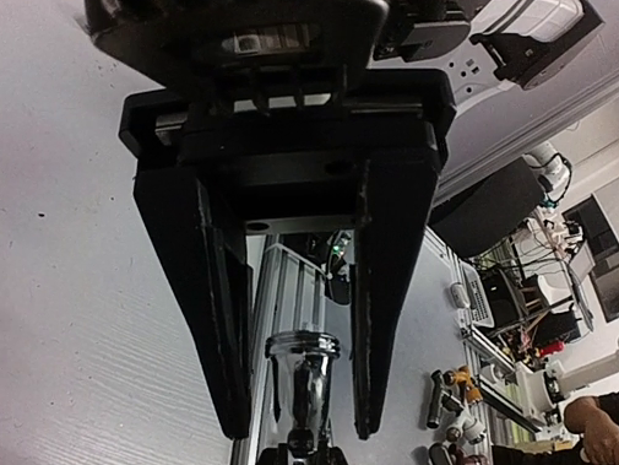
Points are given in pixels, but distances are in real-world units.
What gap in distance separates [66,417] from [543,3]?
0.480m

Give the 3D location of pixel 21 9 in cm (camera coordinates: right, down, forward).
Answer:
(-36.4, -28.8, 39.2)

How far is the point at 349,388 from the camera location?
49.7 cm

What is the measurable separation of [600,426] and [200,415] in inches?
31.13

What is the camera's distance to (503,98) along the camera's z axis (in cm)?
66.0

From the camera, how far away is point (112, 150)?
41.5cm

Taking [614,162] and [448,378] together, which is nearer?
[448,378]

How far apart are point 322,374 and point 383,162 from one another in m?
0.057

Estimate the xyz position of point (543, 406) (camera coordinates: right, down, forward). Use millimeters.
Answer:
(575, 420, 850)

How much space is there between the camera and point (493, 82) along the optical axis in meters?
0.396

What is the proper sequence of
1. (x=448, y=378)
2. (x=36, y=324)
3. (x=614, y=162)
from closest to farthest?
1. (x=36, y=324)
2. (x=448, y=378)
3. (x=614, y=162)

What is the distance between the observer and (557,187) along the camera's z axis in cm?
185.4

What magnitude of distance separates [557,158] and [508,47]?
5.663ft

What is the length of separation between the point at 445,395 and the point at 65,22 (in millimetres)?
783

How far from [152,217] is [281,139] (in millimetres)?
41

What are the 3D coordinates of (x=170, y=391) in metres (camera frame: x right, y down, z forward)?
(-0.122, 0.140, 0.336)

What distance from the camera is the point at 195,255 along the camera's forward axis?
111mm

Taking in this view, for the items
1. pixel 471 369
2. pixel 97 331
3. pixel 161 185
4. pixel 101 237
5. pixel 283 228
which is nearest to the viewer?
pixel 161 185

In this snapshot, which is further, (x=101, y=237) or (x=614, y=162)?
(x=614, y=162)

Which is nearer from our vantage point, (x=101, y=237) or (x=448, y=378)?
(x=101, y=237)

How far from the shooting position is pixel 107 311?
329mm

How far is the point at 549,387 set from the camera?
874mm

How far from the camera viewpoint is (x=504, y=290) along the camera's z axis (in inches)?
80.75
